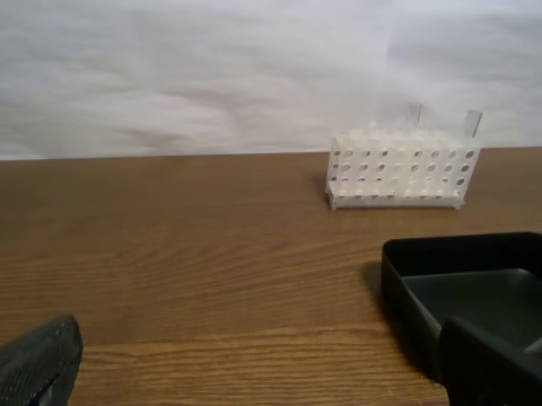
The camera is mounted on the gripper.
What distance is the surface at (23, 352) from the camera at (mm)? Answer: 73 mm
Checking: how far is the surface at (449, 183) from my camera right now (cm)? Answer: 48.7 cm
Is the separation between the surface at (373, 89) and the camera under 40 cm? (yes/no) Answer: no
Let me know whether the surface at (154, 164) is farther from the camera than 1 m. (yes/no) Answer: no
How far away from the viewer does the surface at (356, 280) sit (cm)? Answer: 36.9 cm
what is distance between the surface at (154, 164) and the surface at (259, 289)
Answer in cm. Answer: 33.1 cm
